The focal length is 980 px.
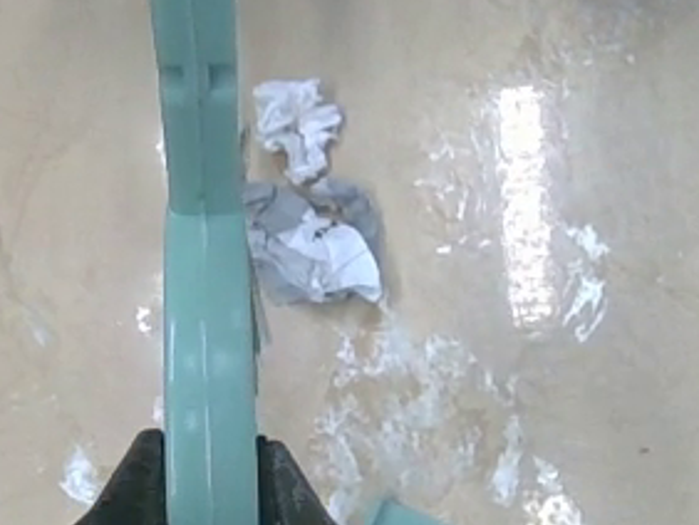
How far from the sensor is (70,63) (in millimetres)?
441

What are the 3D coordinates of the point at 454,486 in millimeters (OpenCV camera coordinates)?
(39, 85, 371)

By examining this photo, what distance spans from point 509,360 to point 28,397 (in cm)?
19.8

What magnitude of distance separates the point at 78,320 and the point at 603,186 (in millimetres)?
220

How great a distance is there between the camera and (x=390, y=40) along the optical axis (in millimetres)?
427

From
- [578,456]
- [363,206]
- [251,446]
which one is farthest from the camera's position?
[363,206]

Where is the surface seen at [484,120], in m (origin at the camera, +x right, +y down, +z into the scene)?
(0.054, -0.057, 0.412)

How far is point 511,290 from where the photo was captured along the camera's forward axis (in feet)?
1.282

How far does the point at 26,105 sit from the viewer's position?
17.24 inches

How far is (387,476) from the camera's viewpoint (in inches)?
14.76

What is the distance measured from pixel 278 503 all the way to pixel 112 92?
35.5cm

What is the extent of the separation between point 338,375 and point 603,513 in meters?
0.111

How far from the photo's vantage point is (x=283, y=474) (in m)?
0.124

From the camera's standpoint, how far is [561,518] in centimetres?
36.5

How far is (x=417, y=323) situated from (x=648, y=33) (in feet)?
0.490

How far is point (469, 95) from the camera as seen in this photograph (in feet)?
1.364

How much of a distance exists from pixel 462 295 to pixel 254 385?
290mm

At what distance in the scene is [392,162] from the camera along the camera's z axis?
411 millimetres

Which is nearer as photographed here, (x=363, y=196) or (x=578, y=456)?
(x=578, y=456)

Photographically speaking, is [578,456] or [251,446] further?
[578,456]

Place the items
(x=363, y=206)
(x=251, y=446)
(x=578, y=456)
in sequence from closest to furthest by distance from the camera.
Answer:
(x=251, y=446)
(x=578, y=456)
(x=363, y=206)

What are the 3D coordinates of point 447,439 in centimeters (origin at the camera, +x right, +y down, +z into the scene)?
(3.7, 6.8, 37.7)
